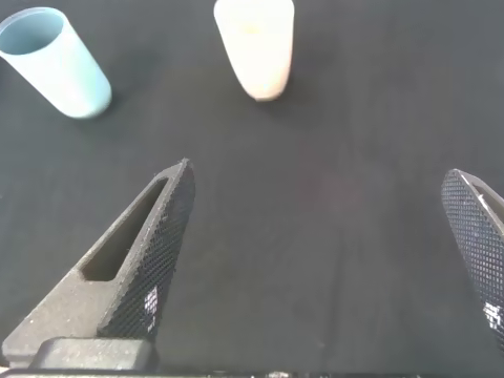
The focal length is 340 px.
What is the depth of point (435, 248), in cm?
32.8
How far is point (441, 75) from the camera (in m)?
0.427
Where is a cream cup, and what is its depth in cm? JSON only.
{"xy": [257, 46], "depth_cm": 33.2}
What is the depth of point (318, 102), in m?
0.412
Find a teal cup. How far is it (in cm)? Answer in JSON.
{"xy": [55, 61], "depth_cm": 33.6}
